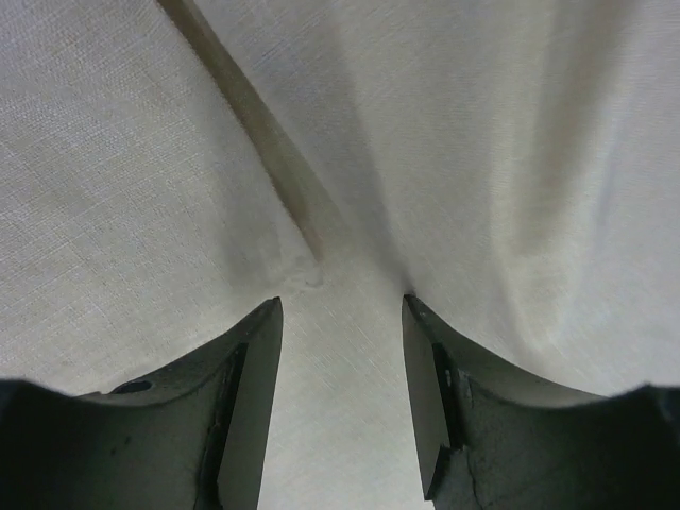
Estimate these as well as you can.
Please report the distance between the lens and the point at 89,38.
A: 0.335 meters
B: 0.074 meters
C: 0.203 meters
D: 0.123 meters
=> D
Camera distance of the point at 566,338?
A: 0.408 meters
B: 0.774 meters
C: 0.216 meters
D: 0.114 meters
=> C
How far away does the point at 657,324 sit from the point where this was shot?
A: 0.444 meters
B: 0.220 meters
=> B
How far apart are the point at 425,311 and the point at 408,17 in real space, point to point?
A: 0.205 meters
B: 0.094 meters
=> B
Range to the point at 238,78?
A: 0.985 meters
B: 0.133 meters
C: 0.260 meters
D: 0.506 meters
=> B
